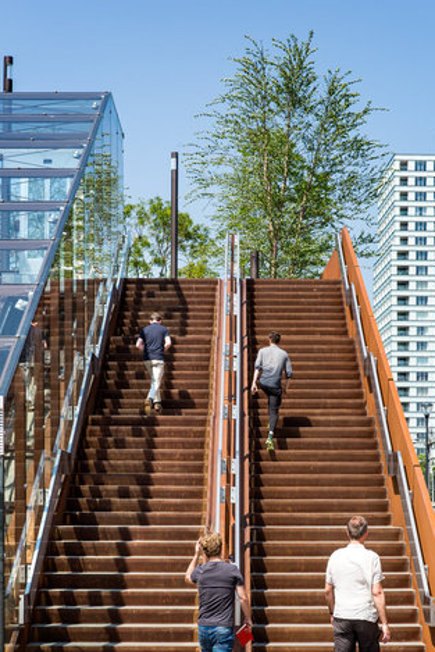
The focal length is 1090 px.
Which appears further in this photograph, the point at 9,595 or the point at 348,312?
the point at 348,312

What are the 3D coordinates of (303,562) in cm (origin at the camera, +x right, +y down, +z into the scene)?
(95, 261, 1193)

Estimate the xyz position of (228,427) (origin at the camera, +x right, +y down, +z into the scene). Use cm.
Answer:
(13, 121, 1298)

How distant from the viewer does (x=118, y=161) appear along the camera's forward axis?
68.8 feet

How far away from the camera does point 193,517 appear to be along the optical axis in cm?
1284

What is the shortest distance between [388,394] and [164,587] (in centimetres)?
422

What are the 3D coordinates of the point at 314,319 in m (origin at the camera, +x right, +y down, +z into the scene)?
(1.71, -0.12, 19.14)

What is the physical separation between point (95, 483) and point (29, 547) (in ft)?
8.50

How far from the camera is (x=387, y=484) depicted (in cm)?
1347

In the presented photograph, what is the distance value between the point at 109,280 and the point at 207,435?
4824 mm

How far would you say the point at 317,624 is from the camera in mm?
11107

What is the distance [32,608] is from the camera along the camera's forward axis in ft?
36.5

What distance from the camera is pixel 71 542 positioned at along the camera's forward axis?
12.2 m

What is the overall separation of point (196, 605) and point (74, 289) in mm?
5305

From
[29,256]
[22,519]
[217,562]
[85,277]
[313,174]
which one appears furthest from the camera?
[313,174]

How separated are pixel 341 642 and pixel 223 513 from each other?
322cm

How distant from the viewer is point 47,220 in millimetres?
13979

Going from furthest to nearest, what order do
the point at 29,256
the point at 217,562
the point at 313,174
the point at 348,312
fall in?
1. the point at 313,174
2. the point at 348,312
3. the point at 29,256
4. the point at 217,562

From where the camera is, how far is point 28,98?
18.8 m

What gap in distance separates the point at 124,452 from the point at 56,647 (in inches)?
160

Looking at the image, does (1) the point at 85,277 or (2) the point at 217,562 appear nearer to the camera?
(2) the point at 217,562

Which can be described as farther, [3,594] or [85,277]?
[85,277]

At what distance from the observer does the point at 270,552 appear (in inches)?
479
